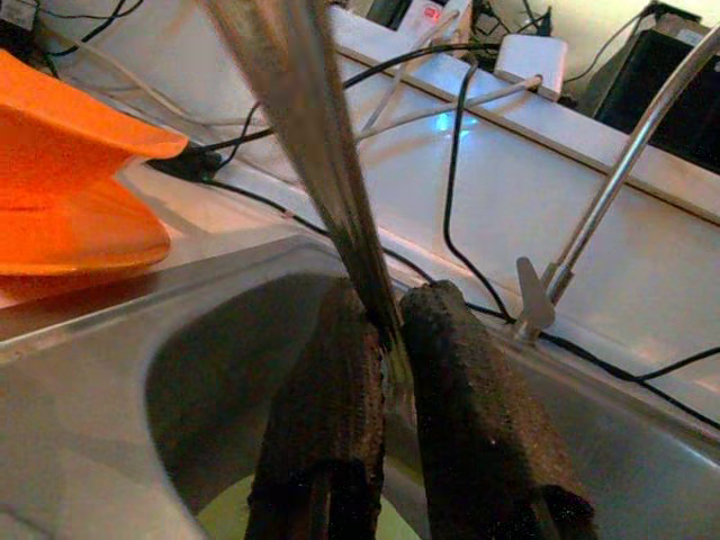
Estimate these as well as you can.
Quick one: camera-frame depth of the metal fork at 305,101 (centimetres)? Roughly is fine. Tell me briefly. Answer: Close to 6 centimeters.
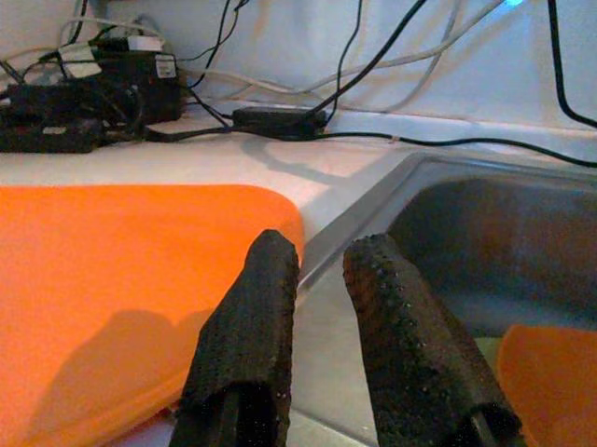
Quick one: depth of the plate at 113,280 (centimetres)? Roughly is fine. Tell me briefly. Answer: Close to 18 centimeters.
